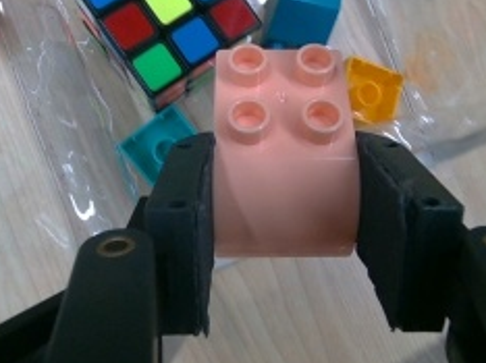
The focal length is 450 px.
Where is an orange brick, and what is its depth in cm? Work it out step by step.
Location: (372, 90)
Edges: (375, 65), (375, 123)
Span in pixels = 123 - 65 = 58 px
True span ≈ 3.0 cm
Distance = focal length · true span / span in pixels = 450 · 3.0 / 58 = 23.3 cm
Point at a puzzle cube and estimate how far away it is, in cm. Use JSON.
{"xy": [165, 5], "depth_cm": 17.8}
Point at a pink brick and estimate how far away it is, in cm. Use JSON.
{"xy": [285, 160], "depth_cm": 8.5}
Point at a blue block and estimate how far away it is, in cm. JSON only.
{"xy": [302, 11], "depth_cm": 22.2}
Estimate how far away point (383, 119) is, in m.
0.23
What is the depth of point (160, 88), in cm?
17.5
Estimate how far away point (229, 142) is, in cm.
8.8
